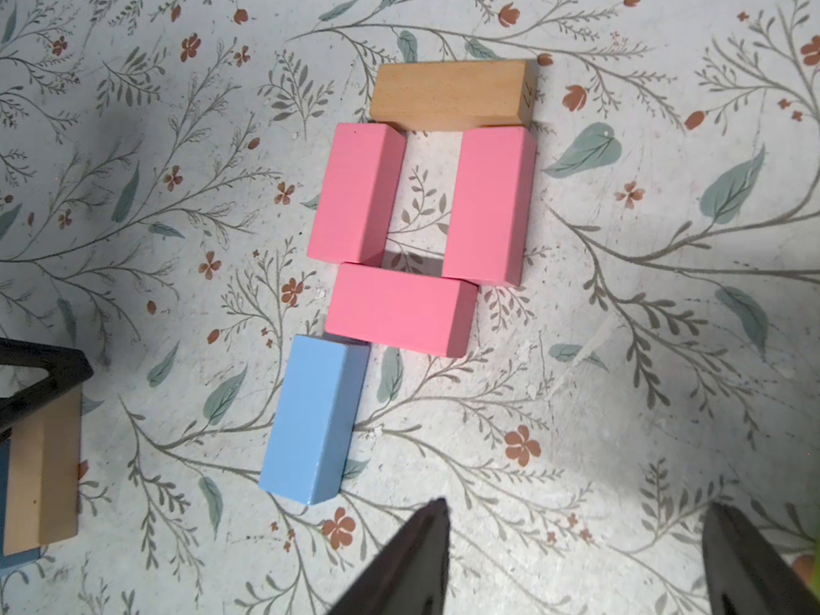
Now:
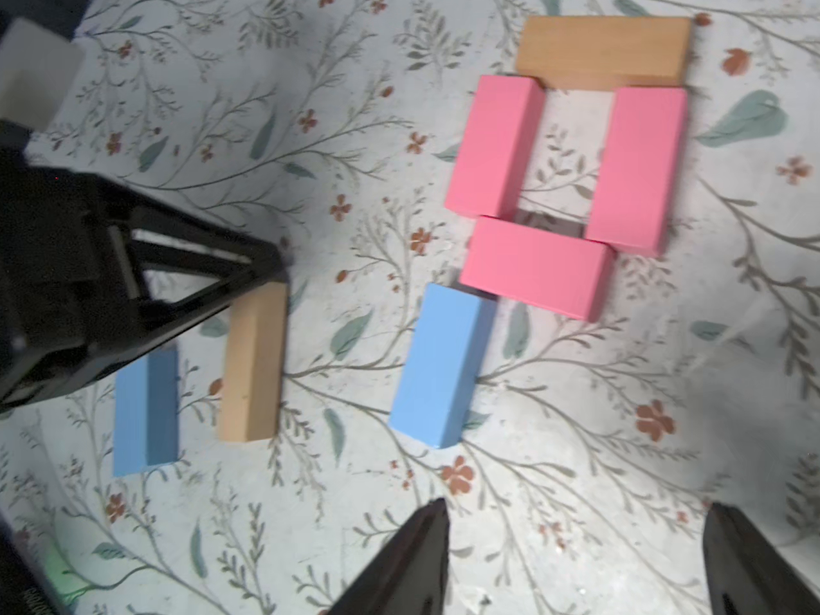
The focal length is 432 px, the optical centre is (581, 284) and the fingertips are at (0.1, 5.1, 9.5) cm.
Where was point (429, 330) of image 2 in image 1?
[296, 383]
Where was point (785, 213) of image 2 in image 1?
[625, 235]
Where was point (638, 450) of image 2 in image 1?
[509, 477]
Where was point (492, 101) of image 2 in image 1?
[349, 148]
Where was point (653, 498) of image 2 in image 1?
[525, 523]
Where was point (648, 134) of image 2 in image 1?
[496, 171]
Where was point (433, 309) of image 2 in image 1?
[300, 361]
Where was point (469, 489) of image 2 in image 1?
[351, 540]
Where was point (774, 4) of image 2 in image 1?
[604, 43]
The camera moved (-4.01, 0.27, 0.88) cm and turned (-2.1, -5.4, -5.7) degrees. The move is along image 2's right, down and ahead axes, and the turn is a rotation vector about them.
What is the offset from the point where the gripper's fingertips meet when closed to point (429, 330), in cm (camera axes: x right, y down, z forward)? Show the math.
Match in image 1: (296, 383)
Lens distortion: small
Corrected for the turn = (296, 383) rotated by (2.1, 5.4, 5.7) degrees = (346, 337)
Disparity in x = 346 − 429 = -83 px
Pixels from centre = 346 − 581 = -235 px
Depth = (focal length × move right − pixels from centre × move ahead) / disparity = (432 × (-4.01) − (-235) × 0.88) / (-83) = (-1732.32 − (-206.8)) / (-83) = -1525.52 / (-83) = 18.4 cm
Right of the camera ≈ -6.4 cm
Down from the camera ≈ 1.8 cm
Offset = (right, down, depth) − fingertips = (-6.4, 1.8, 18.4) − (0.1, 5.1, 9.5) = (-6.5, -3.3, 8.9) cm
Between the fingers? no
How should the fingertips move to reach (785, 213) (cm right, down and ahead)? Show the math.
Match in image 1: (625, 235)
Lens distortion: small
Corrected for the turn = (625, 235) rotated by (2.1, 5.4, 5.7) degrees = (672, 225)
Disparity in x = 672 − 785 = -113 px
Pixels from centre = 672 − 581 = 91 px
Depth = (focal length × move right − pixels from centre × move ahead) / disparity = (432 × (-4.01) − 91 × 0.88) / (-113) = (-1732.32 − 80.08) / (-113) = -1812.4 / (-113) = 16.0 cm
Right of the camera = (x − centre x) × depth / focal length = (785 − 581) × 16.0 / 432 = 7.6 cm
Down from the camera = (y − centre y) × depth / focal length = (213 − 284) × 16.0 / 432 = -2.6 cm
Offset = (right, down, depth) − fingertips = (7.6, -2.6, 16.0) − (0.1, 5.1, 9.5) = (7.5, -7.7, 6.5) cm
Between the fingers? no
